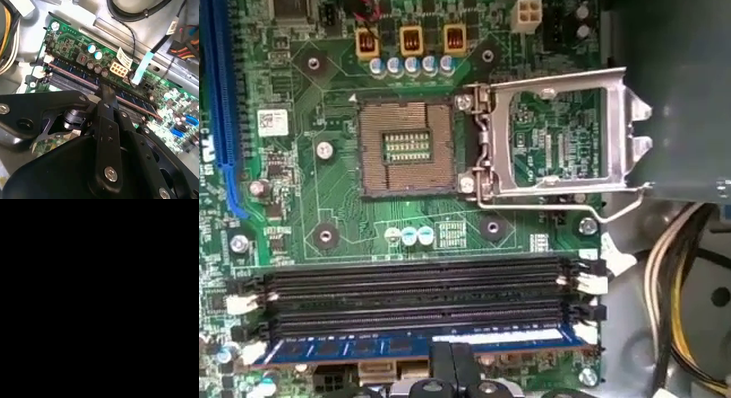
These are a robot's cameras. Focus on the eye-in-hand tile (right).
the open processor socket seen at column 406, row 150 breadth: 4.0 centimetres.
